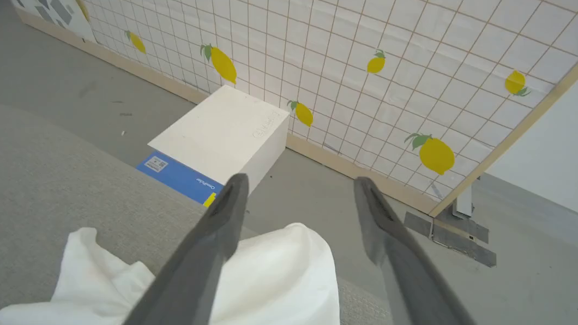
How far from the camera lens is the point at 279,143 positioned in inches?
30.38

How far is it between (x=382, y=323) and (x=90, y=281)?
0.851ft

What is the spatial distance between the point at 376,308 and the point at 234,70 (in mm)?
654

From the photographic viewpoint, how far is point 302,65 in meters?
0.619

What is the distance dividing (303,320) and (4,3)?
2016mm

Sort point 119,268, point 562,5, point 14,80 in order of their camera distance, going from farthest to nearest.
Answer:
point 14,80
point 562,5
point 119,268

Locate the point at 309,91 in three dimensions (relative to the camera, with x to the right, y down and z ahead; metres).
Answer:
(0.051, -0.175, 0.659)

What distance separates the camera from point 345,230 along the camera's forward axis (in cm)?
70.1

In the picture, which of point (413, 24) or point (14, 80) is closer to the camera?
point (413, 24)

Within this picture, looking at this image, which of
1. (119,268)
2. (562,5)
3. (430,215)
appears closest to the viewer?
(119,268)

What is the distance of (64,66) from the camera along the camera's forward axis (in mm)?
993

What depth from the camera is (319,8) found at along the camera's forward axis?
0.515m

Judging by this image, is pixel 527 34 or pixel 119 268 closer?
pixel 119 268

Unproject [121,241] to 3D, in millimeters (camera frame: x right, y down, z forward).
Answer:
(-158, 75, 254)

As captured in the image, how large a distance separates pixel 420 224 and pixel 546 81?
0.436 meters

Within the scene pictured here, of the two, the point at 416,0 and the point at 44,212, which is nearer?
the point at 44,212

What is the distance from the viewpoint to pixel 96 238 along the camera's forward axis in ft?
0.823

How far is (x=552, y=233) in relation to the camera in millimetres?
742

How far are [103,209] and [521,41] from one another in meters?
0.615

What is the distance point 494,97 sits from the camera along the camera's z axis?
469 mm

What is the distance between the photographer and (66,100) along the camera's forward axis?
2.919 feet

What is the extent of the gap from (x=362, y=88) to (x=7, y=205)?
0.587m

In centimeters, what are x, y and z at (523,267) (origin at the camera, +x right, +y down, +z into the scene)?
(60.8, 27.2, 67.4)
